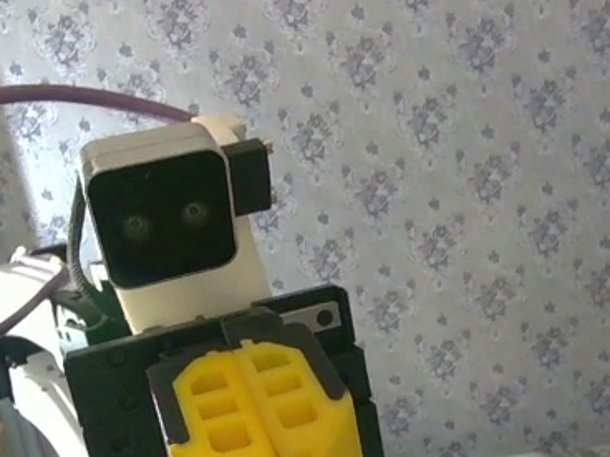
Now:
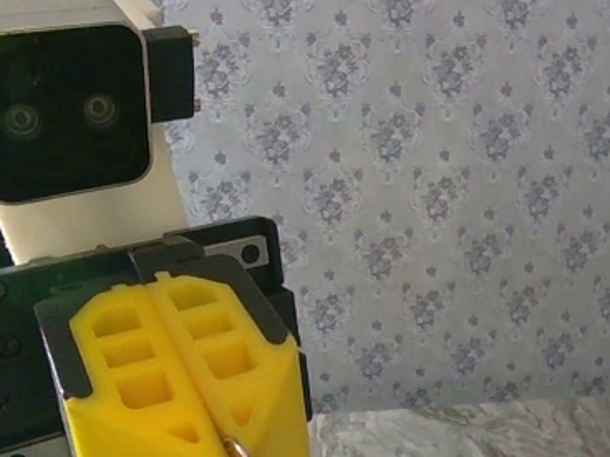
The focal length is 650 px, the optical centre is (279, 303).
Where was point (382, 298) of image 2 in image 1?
[500, 340]
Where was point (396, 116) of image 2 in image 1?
[492, 158]
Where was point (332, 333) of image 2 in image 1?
[452, 379]
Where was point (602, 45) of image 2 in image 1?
out of view
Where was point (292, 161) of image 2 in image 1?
[392, 213]
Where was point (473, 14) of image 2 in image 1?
[558, 48]
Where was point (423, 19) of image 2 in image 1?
[507, 61]
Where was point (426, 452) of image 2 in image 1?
out of view
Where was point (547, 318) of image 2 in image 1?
out of view
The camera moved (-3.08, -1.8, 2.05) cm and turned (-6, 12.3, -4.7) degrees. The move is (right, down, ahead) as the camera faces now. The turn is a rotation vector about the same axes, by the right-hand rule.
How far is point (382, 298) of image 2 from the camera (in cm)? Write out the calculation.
Match in image 1: (500, 340)
Lens distortion: small
Corrected for the turn = (500, 340) rotated by (6, -12.3, 4.7) degrees = (352, 283)
Disparity in x = 352 - 382 = -30 px
Pixels from centre = 352 - 279 = 73 px
Depth = (focal length * move right - pixels from centre * move ahead) / disparity = (650 * (-3.08) - 73 * 2.05) / (-30) = (-2002 - 149.65) / (-30) = -2151.65 / (-30) = 71.7 cm
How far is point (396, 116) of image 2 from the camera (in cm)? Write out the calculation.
Match in image 1: (492, 158)
Lens distortion: small
Corrected for the turn = (492, 158) rotated by (6, -12.3, 4.7) degrees = (363, 105)
Disparity in x = 363 - 396 = -33 px
Pixels from centre = 363 - 279 = 84 px
Depth = (focal length * move right - pixels from centre * move ahead) / disparity = (650 * (-3.08) - 84 * 2.05) / (-33) = (-2002 - 172.2) / (-33) = -2174.2 / (-33) = 65.9 cm
